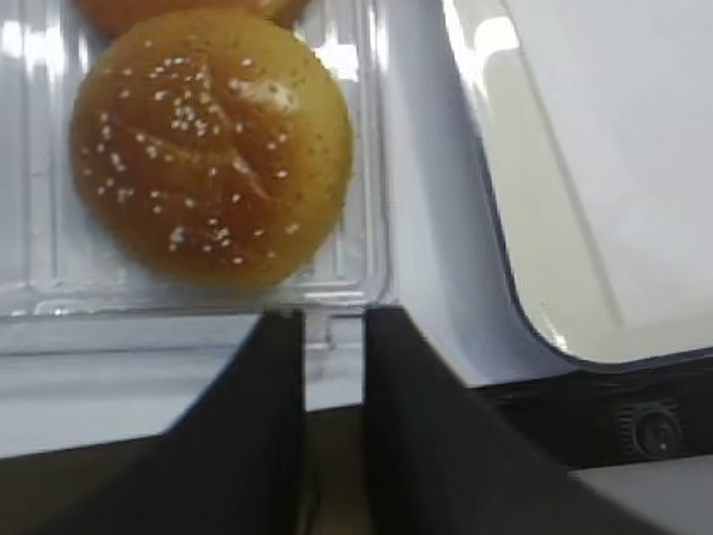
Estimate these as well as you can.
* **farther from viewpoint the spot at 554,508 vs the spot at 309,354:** The spot at 309,354
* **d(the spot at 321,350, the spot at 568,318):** 8 cm
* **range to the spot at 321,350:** 29 cm
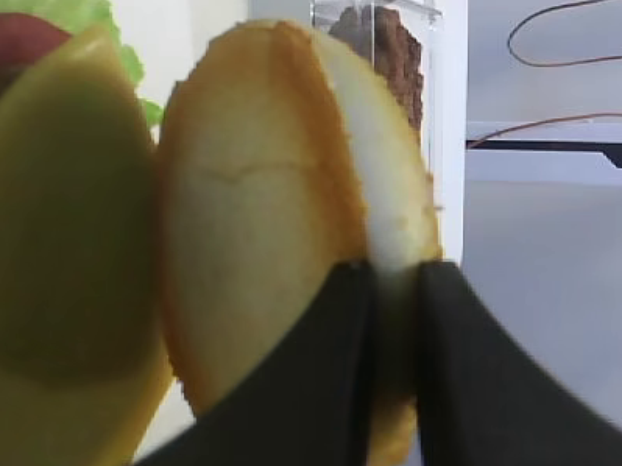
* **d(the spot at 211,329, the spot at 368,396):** 4 cm
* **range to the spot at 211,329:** 14 cm
